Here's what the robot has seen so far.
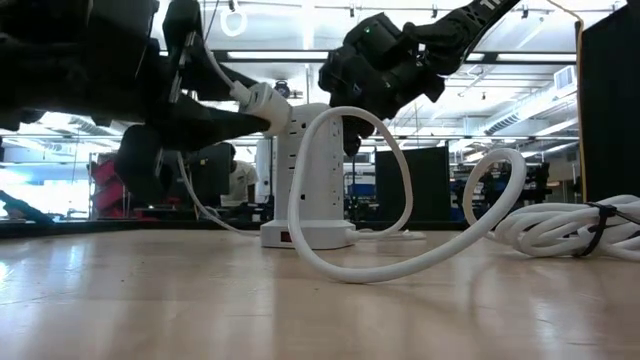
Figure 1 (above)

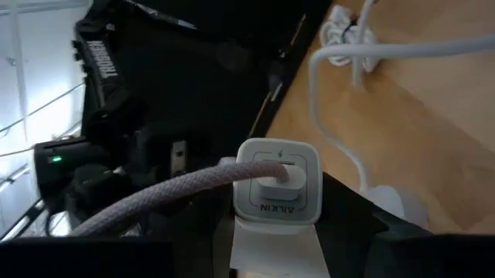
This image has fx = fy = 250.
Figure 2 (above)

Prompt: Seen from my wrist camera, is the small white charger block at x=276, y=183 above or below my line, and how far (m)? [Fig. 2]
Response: up: 0.016

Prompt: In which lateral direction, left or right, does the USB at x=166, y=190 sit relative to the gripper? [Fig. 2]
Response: left

